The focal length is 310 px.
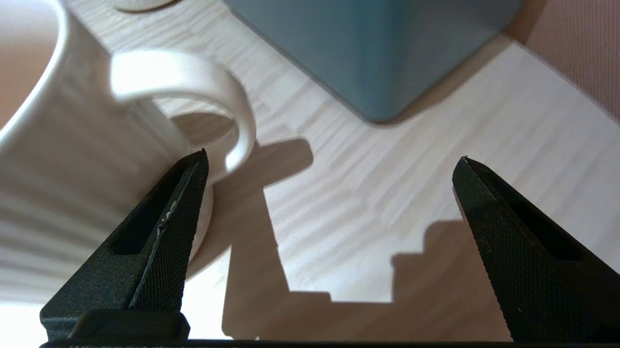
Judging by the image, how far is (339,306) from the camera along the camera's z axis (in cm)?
12.5

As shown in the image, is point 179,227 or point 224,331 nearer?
point 179,227

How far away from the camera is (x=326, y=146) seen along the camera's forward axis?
0.155 m

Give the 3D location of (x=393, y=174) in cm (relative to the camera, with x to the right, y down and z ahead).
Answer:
(3.9, 0.0, 14.4)

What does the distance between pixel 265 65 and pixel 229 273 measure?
0.122 meters

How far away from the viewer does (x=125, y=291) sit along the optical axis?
61mm

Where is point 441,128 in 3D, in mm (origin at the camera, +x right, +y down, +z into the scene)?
(64, -22, 150)

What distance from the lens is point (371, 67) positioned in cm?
12.8

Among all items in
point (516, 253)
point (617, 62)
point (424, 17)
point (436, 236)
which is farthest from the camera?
point (617, 62)

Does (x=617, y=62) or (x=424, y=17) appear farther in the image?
(x=617, y=62)

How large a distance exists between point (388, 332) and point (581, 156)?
0.372 ft

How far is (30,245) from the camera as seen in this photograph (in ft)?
0.271

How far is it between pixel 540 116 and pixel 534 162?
0.025 metres

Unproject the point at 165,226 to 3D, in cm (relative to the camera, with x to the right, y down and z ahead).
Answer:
(-3.6, 1.3, 7.7)

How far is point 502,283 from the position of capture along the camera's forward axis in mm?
83

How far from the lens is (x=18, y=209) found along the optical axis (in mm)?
77

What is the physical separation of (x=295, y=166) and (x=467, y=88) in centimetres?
9.7

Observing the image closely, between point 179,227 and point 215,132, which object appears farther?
point 215,132

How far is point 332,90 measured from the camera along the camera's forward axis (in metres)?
0.170

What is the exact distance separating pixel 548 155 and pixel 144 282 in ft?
0.530

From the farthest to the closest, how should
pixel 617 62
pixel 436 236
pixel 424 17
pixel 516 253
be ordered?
pixel 617 62 → pixel 436 236 → pixel 424 17 → pixel 516 253

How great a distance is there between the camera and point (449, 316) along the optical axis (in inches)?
4.63

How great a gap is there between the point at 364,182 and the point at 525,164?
7.2 cm
